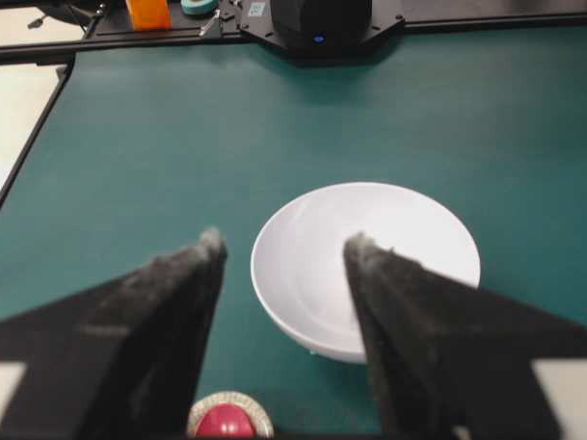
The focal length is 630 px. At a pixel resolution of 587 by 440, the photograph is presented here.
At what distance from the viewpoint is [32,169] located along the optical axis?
0.635 m

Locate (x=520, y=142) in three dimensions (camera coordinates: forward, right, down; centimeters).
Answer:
(62.6, 22.7, -7.8)

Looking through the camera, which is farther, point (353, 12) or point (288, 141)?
point (353, 12)

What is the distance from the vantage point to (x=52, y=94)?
739 mm

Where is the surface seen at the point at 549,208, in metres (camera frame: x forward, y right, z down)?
(0.552, 0.226, -0.010)

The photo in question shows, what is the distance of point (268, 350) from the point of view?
0.456m

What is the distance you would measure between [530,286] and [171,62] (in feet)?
1.702

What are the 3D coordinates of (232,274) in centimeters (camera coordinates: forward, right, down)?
(51.3, -5.0, 4.5)

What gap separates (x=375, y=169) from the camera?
23.81 inches

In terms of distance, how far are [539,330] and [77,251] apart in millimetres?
507

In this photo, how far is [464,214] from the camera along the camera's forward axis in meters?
0.553

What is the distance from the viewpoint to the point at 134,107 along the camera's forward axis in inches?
28.17

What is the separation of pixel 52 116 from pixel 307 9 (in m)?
0.322

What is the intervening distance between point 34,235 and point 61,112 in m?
0.207

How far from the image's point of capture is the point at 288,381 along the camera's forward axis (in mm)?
436

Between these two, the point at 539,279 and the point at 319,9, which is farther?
the point at 319,9

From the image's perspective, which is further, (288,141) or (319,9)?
(319,9)

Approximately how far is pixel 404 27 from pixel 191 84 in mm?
287

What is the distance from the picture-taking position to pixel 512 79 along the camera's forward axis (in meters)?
0.714

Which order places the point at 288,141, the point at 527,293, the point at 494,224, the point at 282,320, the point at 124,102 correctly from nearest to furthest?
1. the point at 282,320
2. the point at 527,293
3. the point at 494,224
4. the point at 288,141
5. the point at 124,102

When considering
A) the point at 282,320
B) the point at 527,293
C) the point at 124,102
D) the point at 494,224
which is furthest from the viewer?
the point at 124,102

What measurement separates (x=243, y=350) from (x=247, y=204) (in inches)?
6.43

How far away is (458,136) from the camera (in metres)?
0.639
